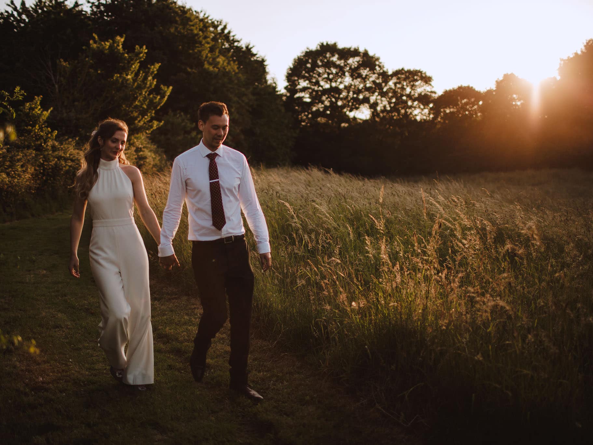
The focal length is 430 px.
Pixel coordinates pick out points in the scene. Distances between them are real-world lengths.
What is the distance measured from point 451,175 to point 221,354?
3245 centimetres

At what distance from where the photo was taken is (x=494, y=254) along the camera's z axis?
4.82 meters

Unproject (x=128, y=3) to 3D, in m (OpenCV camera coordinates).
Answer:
(-11.44, -14.93, 29.17)

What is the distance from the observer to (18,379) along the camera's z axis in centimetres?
398

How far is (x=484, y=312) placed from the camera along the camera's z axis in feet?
12.0

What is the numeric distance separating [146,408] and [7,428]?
38.7 inches

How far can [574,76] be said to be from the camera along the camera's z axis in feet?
93.2

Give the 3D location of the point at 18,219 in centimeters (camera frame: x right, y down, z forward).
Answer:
(-875, -10, 1338)

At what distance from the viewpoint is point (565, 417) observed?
2884 mm

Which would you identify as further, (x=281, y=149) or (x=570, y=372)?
(x=281, y=149)

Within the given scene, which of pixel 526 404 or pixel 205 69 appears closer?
pixel 526 404

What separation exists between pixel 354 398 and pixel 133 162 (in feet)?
68.4

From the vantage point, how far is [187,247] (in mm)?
7644

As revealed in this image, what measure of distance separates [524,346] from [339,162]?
4204 centimetres

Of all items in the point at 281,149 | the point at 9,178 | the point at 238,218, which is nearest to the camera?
the point at 238,218

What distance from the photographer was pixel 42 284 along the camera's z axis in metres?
7.17

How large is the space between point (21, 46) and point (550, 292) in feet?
86.8

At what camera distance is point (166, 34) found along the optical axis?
29.3 m

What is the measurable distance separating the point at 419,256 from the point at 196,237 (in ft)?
9.86

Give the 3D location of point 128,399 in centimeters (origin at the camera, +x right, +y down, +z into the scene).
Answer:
(-143, 151, 365)

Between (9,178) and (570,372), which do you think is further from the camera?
(9,178)

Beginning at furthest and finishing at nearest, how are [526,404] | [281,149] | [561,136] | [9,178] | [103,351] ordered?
[281,149] > [561,136] > [9,178] > [103,351] > [526,404]

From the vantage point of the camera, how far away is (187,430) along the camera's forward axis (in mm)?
3243
